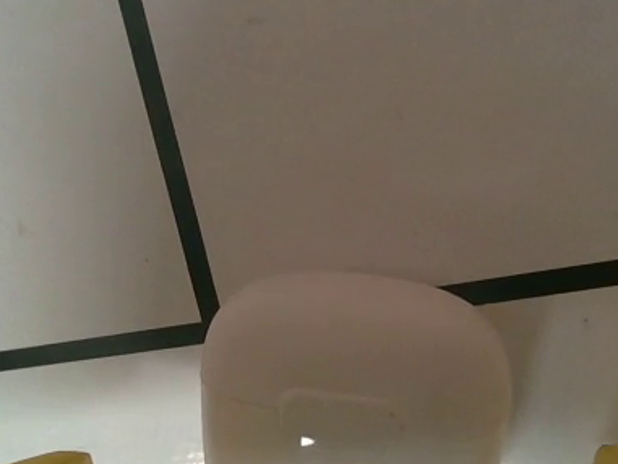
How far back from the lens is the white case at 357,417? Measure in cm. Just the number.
9.0
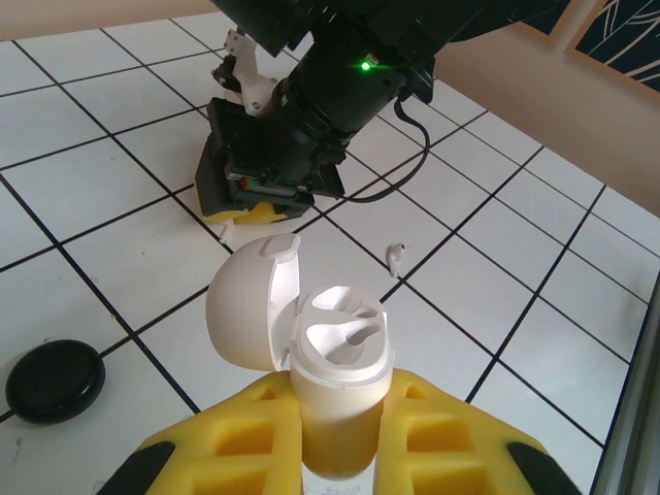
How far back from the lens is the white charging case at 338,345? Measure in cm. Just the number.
8.6
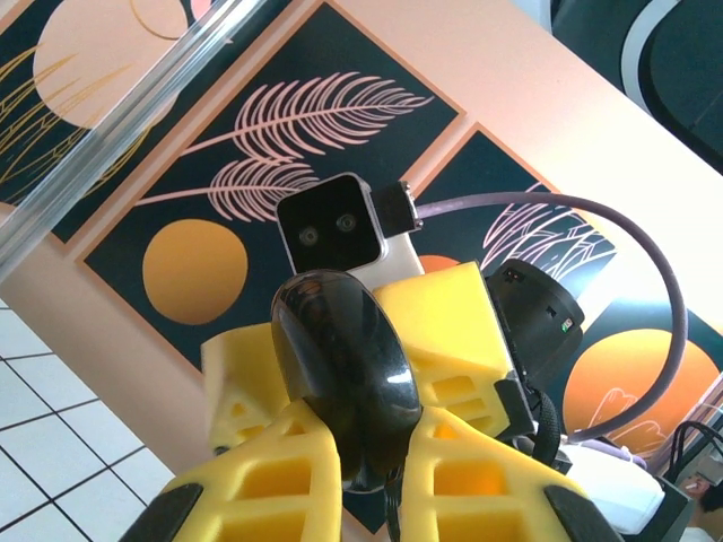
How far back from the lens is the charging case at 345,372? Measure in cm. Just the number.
8.1
